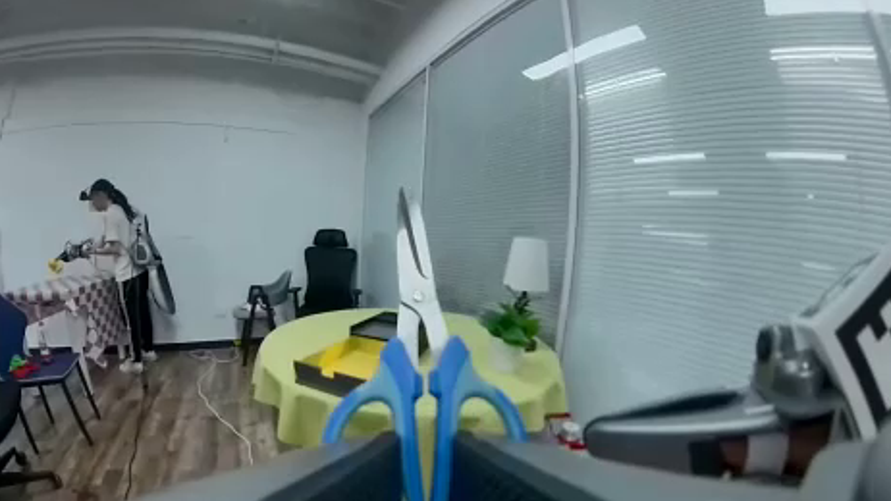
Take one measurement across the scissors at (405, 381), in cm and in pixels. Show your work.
Real size ≈ 6.2 cm
Endpoints: (331, 417), (467, 352)
Size in pixels = sqrt((467 - 331)^2 + (417 - 352)^2) = 151 px
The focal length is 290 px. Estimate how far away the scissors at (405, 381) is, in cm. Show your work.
Distance from the camera = focal length * real size / size in pixels = 290 * 6.2 / 151 = 11.9 cm
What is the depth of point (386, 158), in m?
2.435
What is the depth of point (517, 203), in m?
1.267
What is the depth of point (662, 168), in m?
0.730
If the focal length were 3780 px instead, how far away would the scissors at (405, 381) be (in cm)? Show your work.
Distance from the camera = focal length * real size / size in pixels = 3780 * 6.2 / 151 = 155.2 cm
